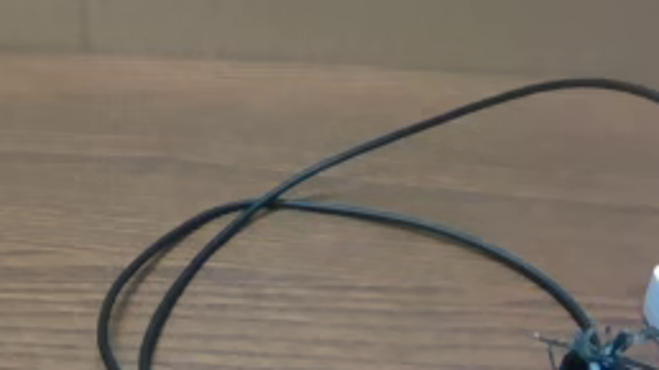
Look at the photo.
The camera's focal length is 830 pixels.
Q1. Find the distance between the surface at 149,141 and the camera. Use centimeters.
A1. 51.1 cm

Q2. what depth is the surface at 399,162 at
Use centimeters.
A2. 51.4 cm

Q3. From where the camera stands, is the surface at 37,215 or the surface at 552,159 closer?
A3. The surface at 37,215

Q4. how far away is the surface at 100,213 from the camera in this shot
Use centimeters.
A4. 44.1 cm

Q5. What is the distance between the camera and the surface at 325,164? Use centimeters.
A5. 49.5 cm

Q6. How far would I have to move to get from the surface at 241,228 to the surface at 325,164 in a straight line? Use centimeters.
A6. 7.8 cm

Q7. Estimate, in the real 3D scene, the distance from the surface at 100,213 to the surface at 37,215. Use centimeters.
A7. 3.5 cm

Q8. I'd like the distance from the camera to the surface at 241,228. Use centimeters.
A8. 44.0 cm

